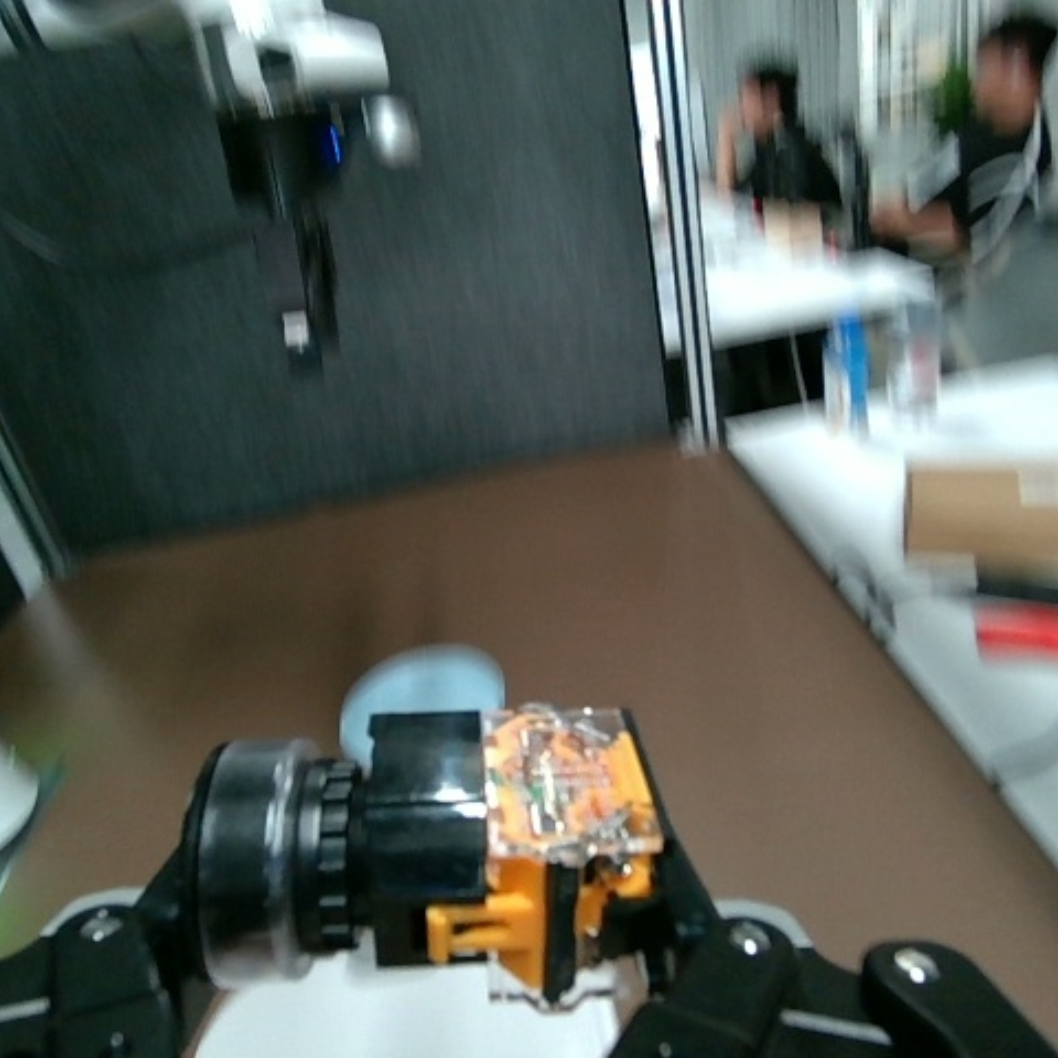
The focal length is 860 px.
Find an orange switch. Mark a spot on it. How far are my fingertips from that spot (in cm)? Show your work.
Where the fingertips would meet: pixel (447, 843), depth: about 16.4 cm
Orange switch: pixel (519, 849), depth: about 11.3 cm
Forward = object depth - fingertip depth = 11.3 - 16.4 = -5.1 cm
Right of the fingertips: about 1.3 cm
Down from the fingertips: about -1.8 cm
Total distance = sqrt(forward^2 + right^2 + down^2) = sqrt((-5.1)^2 + 1.3^2 + (-1.8)^2) = 5.6 cm
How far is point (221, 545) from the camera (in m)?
1.470
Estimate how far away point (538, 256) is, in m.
1.388
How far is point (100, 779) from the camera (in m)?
0.962
